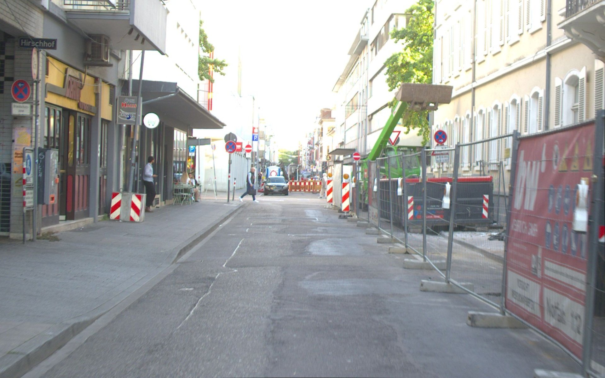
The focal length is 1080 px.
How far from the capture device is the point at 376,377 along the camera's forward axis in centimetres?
794

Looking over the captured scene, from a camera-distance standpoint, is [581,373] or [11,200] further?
[11,200]

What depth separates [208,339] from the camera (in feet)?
31.8

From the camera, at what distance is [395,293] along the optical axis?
13.9m

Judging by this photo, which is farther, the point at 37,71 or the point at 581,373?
the point at 37,71

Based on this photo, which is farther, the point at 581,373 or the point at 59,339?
the point at 59,339

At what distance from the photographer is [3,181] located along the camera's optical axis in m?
20.4

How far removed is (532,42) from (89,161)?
46.4ft

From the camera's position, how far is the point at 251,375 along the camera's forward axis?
8005 mm

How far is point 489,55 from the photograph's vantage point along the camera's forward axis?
39529 millimetres

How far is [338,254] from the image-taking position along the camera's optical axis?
20.0 m

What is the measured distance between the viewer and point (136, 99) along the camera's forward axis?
2945 cm

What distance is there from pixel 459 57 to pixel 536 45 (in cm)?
1637

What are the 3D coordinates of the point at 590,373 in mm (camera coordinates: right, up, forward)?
(2307, -1490, 8597)

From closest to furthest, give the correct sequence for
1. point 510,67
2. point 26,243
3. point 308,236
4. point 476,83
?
point 26,243
point 308,236
point 510,67
point 476,83

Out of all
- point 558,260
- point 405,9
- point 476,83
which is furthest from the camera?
point 405,9

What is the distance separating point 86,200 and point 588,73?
12.2 meters

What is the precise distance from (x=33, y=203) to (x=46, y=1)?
12.2 feet

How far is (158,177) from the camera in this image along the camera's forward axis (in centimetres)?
3486

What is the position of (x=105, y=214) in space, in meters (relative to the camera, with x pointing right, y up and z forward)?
(-4.86, -0.73, 26.92)

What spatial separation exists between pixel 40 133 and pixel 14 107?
828mm

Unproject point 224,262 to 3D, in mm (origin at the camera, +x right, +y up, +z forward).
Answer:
(-1323, -1329, 18744)

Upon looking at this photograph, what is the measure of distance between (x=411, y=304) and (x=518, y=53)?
22.9 m
